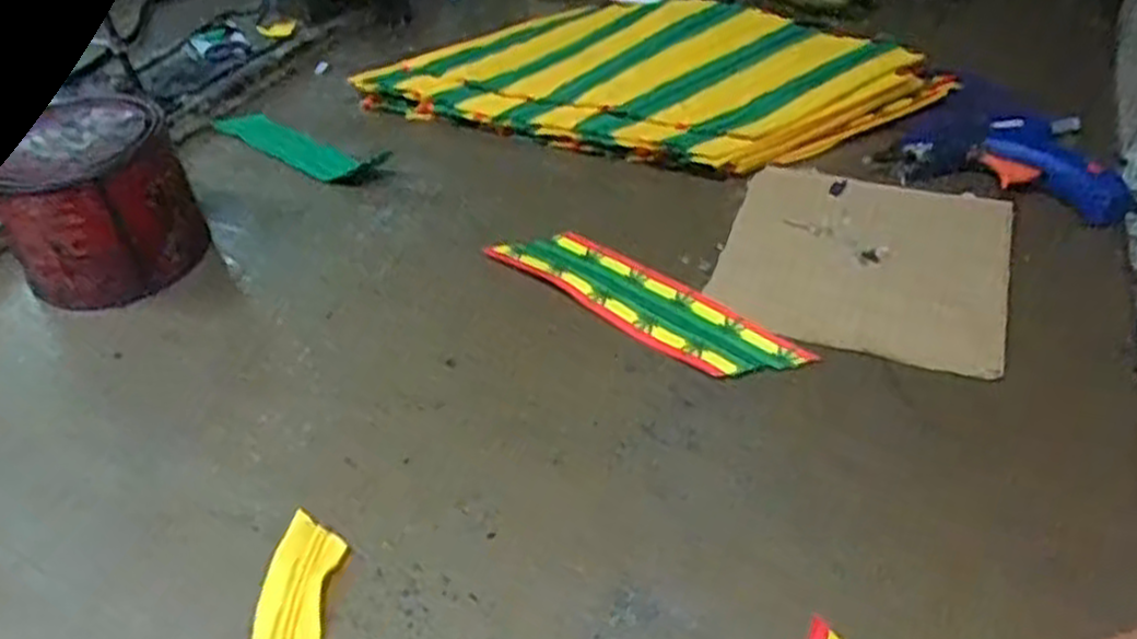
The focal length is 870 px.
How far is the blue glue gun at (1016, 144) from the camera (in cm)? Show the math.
Edges: (897, 145), (1136, 199)
Real size ≈ 16.0 cm
Apparent size = sqrt((1136 - 897)^2 + (199 - 145)^2) = 245 px
Depth = focal length * real size / apparent size = 870 * 16.0 / 245 = 56.8 cm
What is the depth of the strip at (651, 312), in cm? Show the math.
Edges: (485, 249), (817, 359)
Real size ≈ 19.4 cm
Apparent size = sqrt((817 - 485)^2 + (359 - 249)^2) = 350 px
Depth = focal length * real size / apparent size = 870 * 19.4 / 350 = 48.2 cm
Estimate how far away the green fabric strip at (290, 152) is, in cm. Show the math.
Edges: (212, 123), (373, 170)
Real size ≈ 12.5 cm
Apparent size = sqrt((373 - 212)^2 + (170 - 123)^2) = 168 px
Depth = focal length * real size / apparent size = 870 * 12.5 / 168 = 64.7 cm
